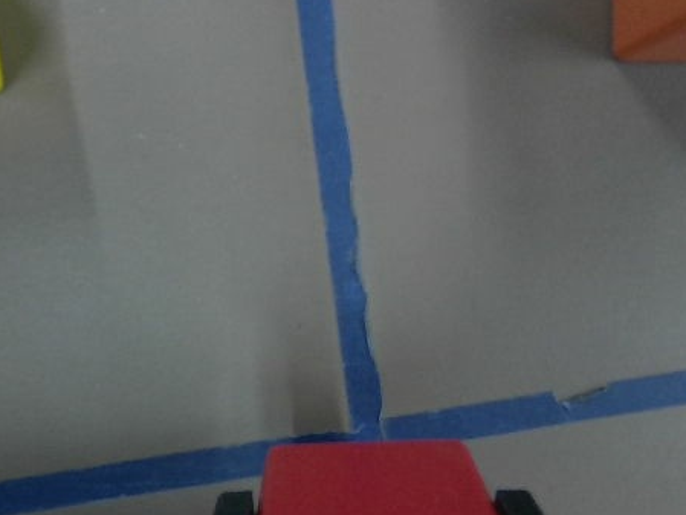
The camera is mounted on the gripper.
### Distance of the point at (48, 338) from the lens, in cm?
19

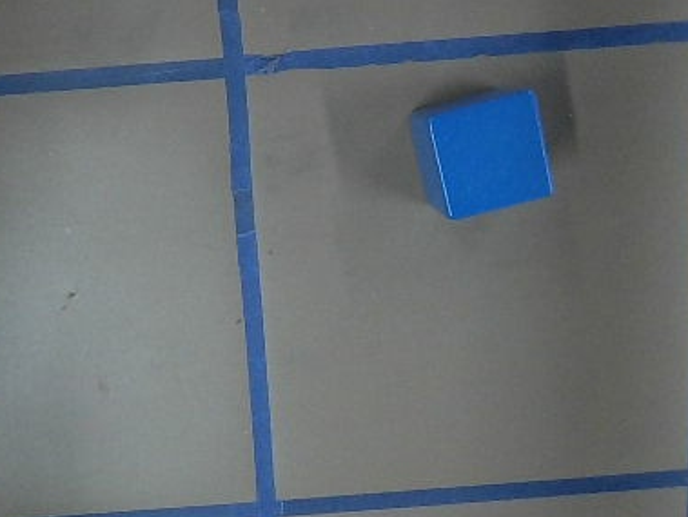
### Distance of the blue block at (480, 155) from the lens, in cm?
38

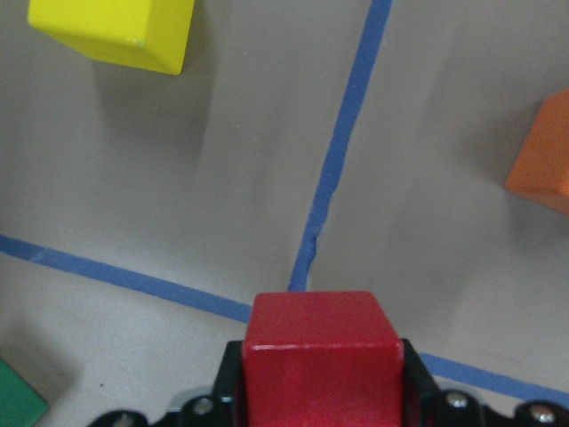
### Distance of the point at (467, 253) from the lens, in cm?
21

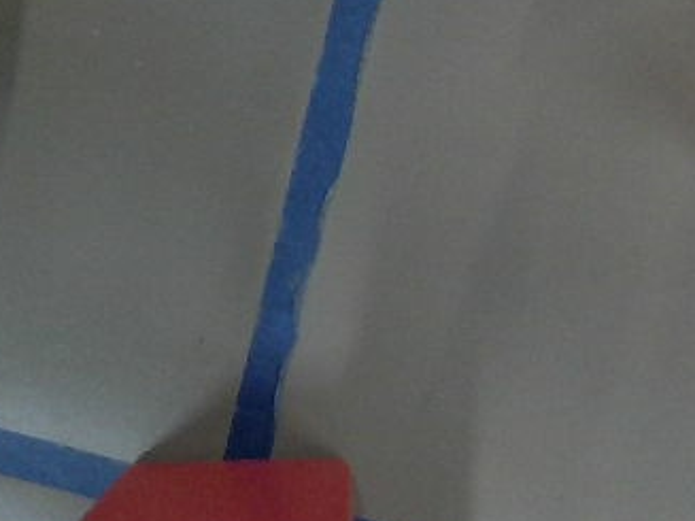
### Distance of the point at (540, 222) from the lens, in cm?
21

